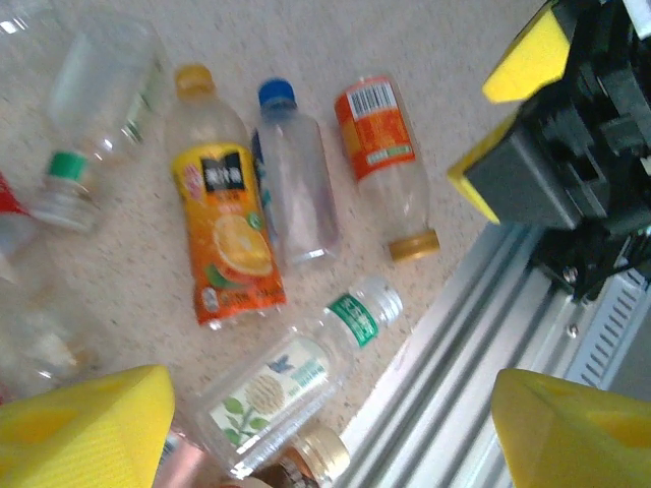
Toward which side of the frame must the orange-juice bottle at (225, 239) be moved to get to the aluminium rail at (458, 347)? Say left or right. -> right
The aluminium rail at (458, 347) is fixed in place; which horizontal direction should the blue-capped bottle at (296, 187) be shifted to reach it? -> right
